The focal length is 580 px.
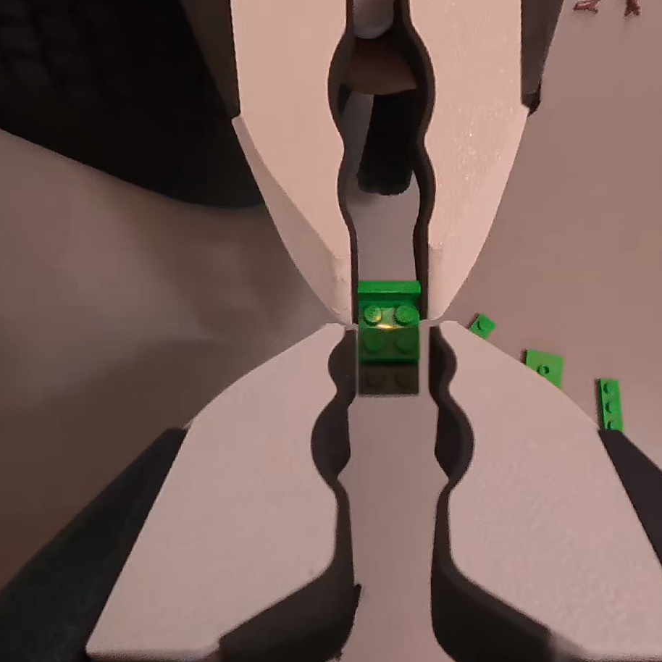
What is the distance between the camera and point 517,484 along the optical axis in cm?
8.0

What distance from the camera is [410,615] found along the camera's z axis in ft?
0.696

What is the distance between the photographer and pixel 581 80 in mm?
269

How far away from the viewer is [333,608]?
7.0 centimetres

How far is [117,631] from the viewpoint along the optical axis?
6.6cm

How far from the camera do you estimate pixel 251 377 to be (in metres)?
0.109

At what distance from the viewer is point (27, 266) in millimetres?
246

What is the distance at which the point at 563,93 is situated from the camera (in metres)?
0.267

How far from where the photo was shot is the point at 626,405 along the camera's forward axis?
0.232 meters
